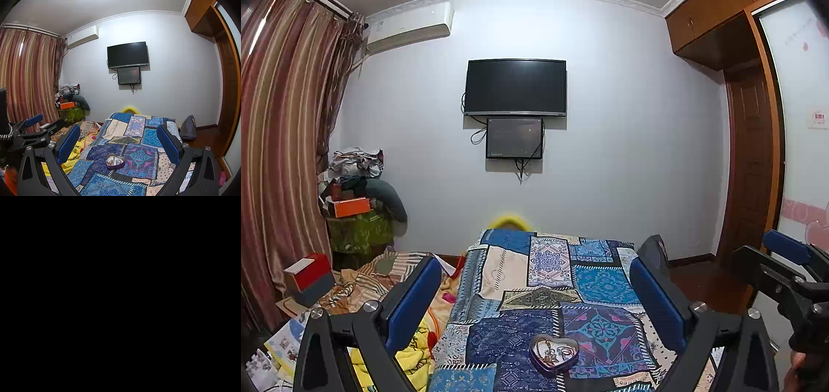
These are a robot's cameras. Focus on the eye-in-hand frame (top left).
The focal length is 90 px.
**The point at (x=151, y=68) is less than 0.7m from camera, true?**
No

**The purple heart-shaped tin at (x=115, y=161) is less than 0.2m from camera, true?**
No

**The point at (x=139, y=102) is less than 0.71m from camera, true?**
No

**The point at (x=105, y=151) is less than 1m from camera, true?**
Yes

